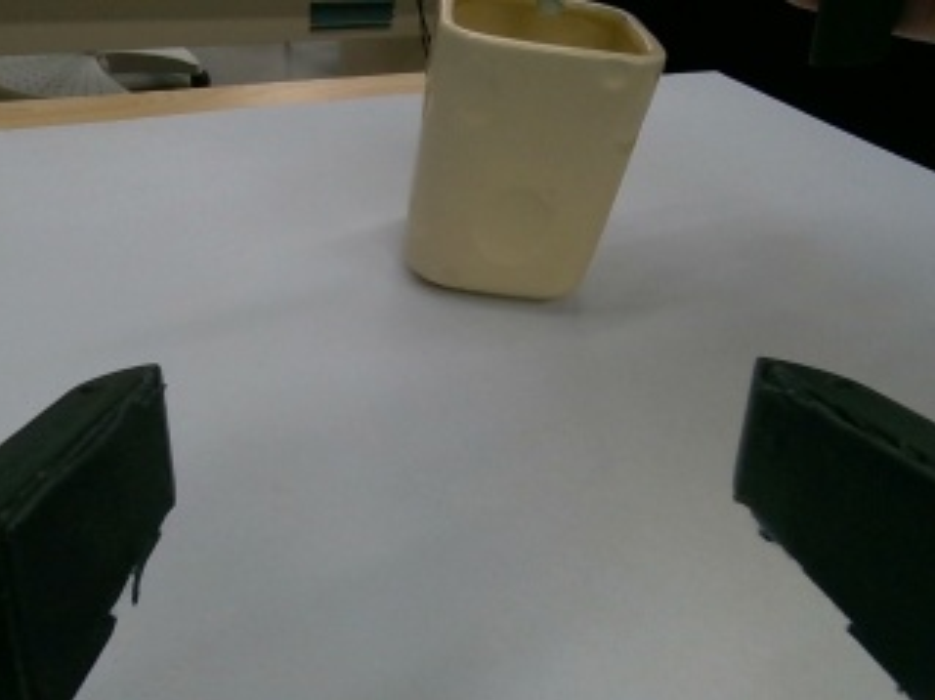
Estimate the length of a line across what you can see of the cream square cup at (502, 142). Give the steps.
True size ≈ 8.1 cm
Endpoints: (420, 131), (629, 161)
Size in pixels = √((629 - 420)² + (161 - 131)²) = 211 px
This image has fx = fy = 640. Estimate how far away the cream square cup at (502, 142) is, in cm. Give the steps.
Depth = focal length × true size / size in pixels = 640 × 8.1 / 211 = 24.6 cm
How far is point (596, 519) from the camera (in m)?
0.207
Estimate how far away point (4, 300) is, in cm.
25.6
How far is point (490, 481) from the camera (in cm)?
21.4
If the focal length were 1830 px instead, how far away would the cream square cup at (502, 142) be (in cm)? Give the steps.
Depth = focal length × true size / size in pixels = 1830 × 8.1 / 211 = 70.3 cm
